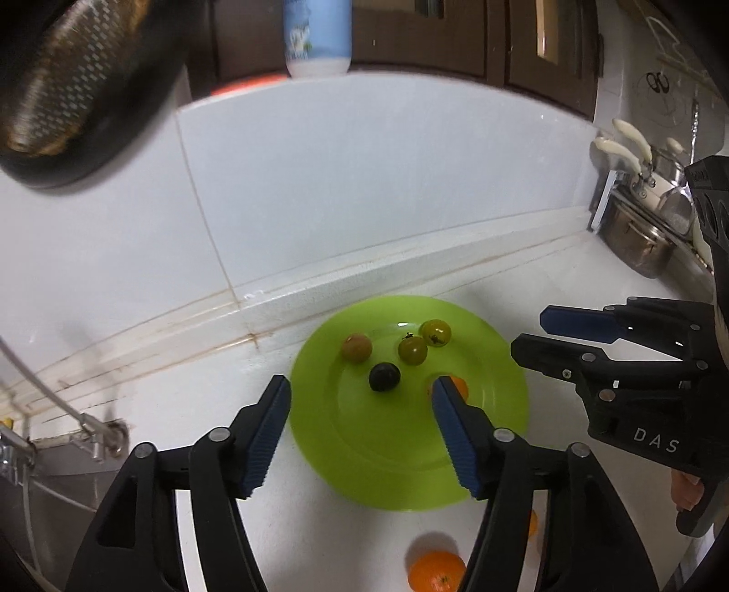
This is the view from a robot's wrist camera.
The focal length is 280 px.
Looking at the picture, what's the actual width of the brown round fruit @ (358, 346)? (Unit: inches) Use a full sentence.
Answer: Side to side, the width of the brown round fruit @ (358, 346) is about 1.1 inches.
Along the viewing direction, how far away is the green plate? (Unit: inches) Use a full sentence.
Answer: The depth of the green plate is 8.2 inches.
